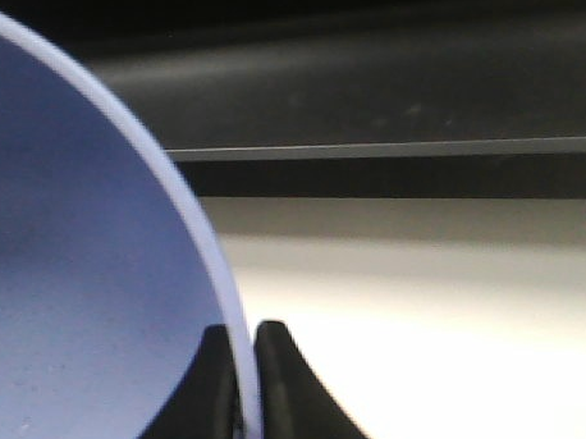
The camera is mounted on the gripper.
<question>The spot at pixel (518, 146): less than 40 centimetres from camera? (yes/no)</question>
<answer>yes</answer>
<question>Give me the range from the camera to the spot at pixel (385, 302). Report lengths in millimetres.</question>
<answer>370 millimetres</answer>
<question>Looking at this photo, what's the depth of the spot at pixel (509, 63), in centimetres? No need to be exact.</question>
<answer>31 centimetres</answer>
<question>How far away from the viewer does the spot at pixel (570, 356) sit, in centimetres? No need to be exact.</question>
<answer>35 centimetres</answer>
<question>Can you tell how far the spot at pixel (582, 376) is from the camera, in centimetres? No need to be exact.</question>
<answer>34 centimetres</answer>
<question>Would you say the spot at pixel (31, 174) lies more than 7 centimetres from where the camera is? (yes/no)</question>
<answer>yes</answer>
